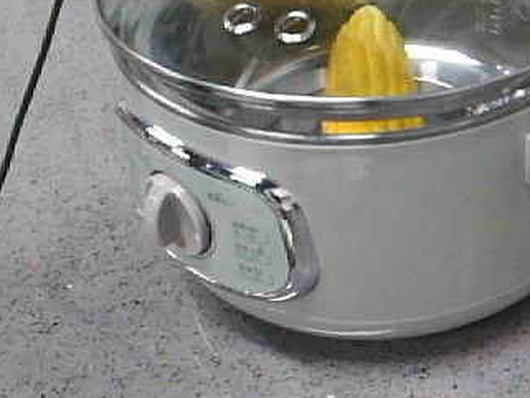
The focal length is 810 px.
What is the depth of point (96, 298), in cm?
44.5
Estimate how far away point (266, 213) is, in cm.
32.5
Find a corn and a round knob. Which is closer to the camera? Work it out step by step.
Corn: pixel (367, 58), depth ~ 42.2 cm
Round knob: pixel (177, 220), depth ~ 35.4 cm
Comparison: 35.4 < 42.2
Closer: round knob
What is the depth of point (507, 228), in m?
0.35
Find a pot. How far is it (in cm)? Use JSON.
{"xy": [411, 228], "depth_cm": 33.1}
